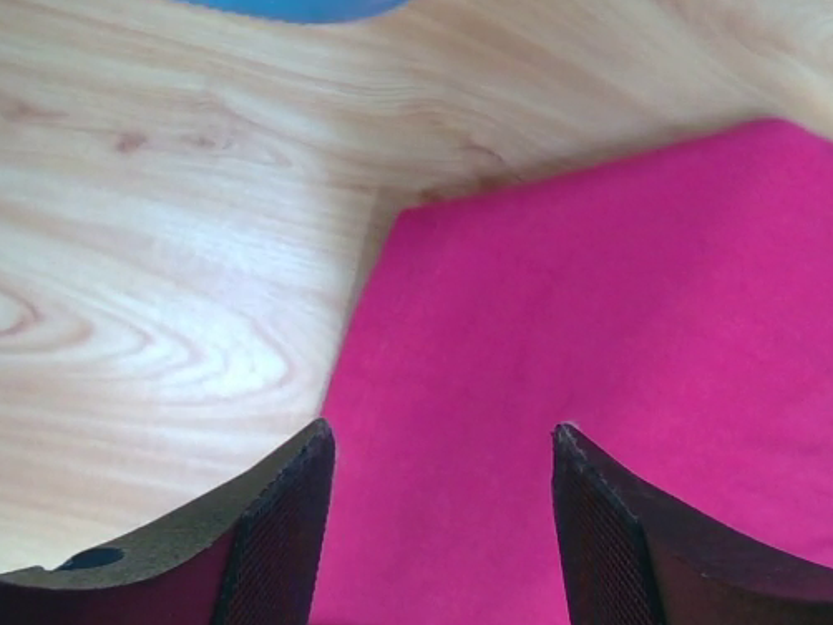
how far is the pink cloth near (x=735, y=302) away from the gripper tips
Use cm.
Answer:
15.0
